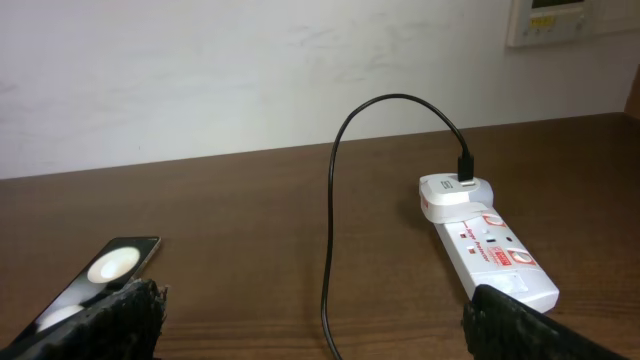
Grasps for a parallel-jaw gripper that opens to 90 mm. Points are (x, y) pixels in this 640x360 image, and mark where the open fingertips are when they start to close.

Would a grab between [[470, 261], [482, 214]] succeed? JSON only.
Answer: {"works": false, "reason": "too_narrow"}

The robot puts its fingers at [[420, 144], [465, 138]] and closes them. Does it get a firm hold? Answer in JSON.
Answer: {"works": false, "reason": "off_balance"}

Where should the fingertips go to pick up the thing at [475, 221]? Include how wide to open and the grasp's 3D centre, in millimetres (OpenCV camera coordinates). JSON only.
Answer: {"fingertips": [[437, 239], [517, 232]], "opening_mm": 80, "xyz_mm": [163, 58, 328]}

